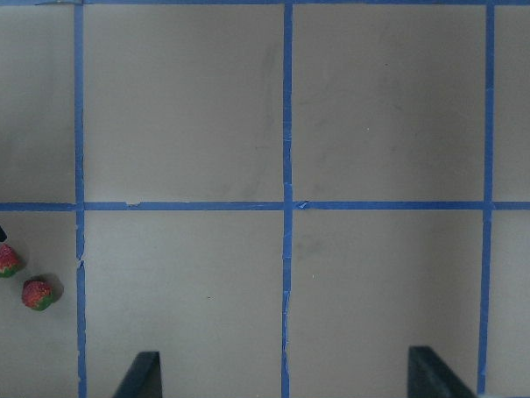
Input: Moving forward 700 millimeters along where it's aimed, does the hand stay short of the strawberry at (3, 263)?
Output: no
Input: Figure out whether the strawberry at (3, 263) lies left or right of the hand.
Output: left
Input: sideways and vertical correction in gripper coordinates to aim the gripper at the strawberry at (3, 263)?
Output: 290 millimeters to the left, then 30 millimeters down
